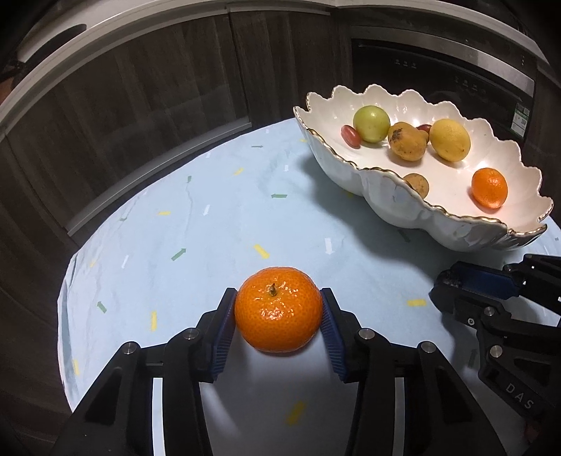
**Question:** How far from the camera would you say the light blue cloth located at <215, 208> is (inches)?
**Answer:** 7.8in

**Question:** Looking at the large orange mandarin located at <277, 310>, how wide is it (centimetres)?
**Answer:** 4.3cm

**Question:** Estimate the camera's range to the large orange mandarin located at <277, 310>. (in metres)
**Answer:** 0.093m

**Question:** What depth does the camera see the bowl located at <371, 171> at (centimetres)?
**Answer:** 10.2cm

